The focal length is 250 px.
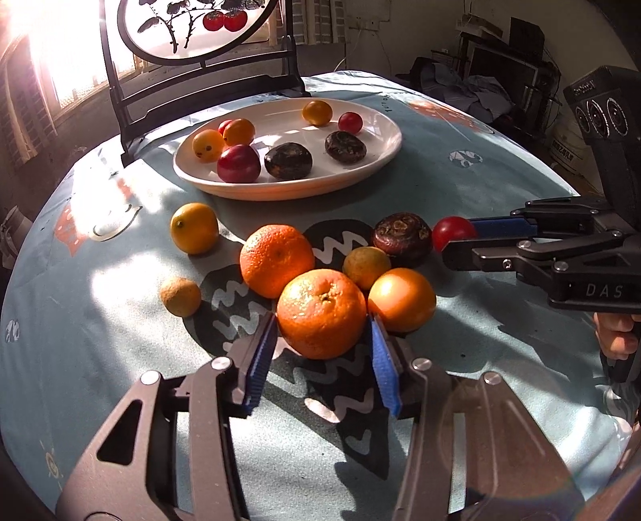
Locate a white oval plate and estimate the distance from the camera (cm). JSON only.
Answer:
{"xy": [280, 188], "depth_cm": 16.7}

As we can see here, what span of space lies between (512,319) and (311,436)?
15.1 cm

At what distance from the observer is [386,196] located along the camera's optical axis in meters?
0.213

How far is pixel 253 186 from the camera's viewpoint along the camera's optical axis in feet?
0.541

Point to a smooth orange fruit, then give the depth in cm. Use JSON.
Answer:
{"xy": [402, 299], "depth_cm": 11.6}

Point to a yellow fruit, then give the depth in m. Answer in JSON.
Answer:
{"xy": [194, 227], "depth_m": 0.153}

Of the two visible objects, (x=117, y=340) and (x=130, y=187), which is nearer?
(x=117, y=340)

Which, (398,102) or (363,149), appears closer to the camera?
(363,149)

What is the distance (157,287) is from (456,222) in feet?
0.682

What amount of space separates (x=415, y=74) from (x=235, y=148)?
1.157 meters

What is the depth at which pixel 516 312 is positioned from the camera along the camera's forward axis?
0.438 ft

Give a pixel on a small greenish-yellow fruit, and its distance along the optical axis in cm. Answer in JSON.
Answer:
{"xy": [367, 267], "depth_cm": 14.1}

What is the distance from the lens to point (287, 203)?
207 millimetres

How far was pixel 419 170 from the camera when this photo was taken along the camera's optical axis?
0.241 m

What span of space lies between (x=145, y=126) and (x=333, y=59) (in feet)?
3.057

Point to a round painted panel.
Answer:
(192, 24)

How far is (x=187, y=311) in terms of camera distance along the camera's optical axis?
0.135 m

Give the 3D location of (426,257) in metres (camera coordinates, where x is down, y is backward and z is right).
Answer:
(0.002, -0.169, 0.078)

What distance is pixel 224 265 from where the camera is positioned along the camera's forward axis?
16.6 cm

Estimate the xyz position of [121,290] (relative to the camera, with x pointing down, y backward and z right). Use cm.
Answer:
(2.9, -14.8, -15.9)

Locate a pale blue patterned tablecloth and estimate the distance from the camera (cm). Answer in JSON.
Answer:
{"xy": [500, 192], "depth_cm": 21.0}

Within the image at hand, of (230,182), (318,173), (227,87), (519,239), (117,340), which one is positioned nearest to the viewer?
(519,239)

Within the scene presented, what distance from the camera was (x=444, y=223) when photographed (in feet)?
0.436
